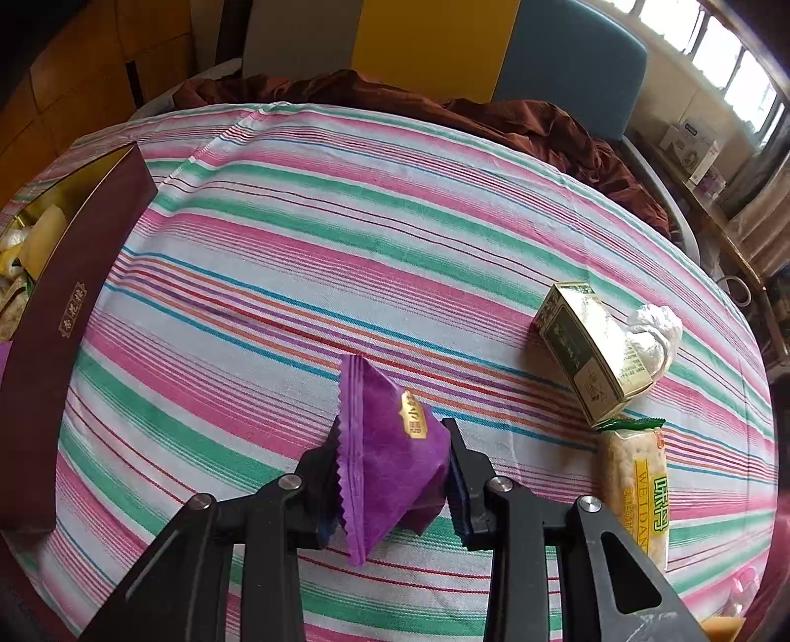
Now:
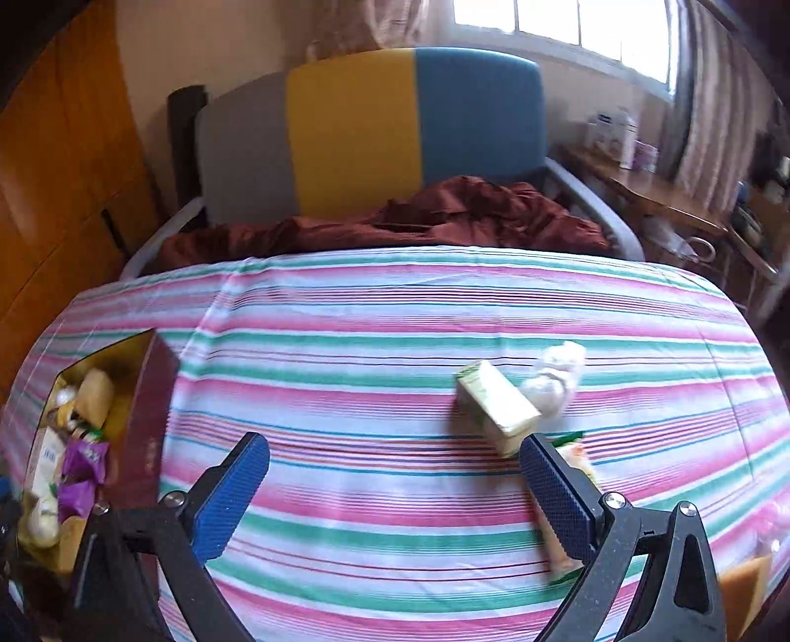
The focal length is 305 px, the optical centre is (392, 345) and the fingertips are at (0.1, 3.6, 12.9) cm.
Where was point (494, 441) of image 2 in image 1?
[586, 399]
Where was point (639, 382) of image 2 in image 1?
[698, 387]
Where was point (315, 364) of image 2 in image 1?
[342, 217]
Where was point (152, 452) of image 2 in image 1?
[76, 305]
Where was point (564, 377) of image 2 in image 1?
[667, 346]
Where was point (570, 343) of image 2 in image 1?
[668, 310]
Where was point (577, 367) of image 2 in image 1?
[677, 340]
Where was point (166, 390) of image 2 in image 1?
[124, 226]
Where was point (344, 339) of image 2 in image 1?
[391, 199]
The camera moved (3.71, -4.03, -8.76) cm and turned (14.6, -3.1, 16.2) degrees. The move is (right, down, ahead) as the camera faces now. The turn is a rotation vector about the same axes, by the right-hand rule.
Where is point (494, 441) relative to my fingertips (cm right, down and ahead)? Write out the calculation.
Same point in image 1: (586, 399)
Lens distortion: too large to triangulate
Depth ≈ 20.0 cm
Right of the camera ≈ 7.2 cm
Down from the camera ≈ 6.8 cm
From the fingertips = (right, down, depth) - fingertips = (7.2, 6.8, 20.0) - (0.1, 3.6, 12.9) = (7.1, 3.2, 7.1) cm
Would the fingertips close on that exact spot? no
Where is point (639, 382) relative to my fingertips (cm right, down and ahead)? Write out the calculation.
Same point in image 1: (698, 387)
Lens distortion: too large to triangulate
Depth ≈ 23.2 cm
Right of the camera ≈ 24.9 cm
Down from the camera ≈ 3.7 cm
From the fingertips = (right, down, depth) - fingertips = (24.9, 3.7, 23.2) - (0.1, 3.6, 12.9) = (24.8, 0.1, 10.3) cm
Would the fingertips close on that exact spot? no
